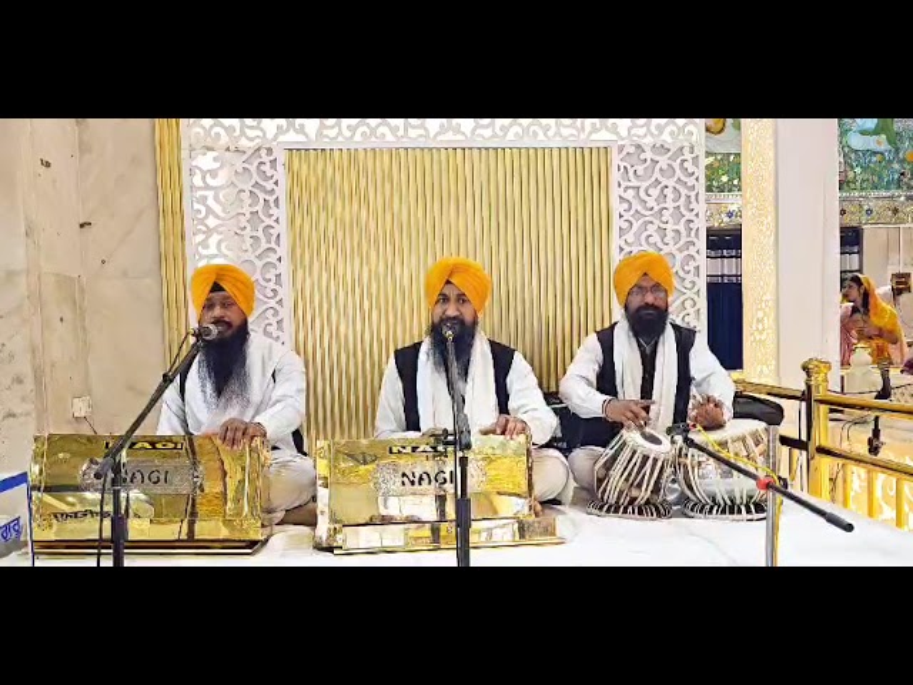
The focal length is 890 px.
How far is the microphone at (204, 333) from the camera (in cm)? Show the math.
Opposite edges: (190, 333), (219, 330)
Actual span parallel to the image plane: about 9.1 cm
Span in pixels = sqrt((219 - 190)^2 + (333 - 330)^2) = 29 px
Distance = focal length * actual span / span in pixels = 890 * 9.1 / 29 = 279.3 cm
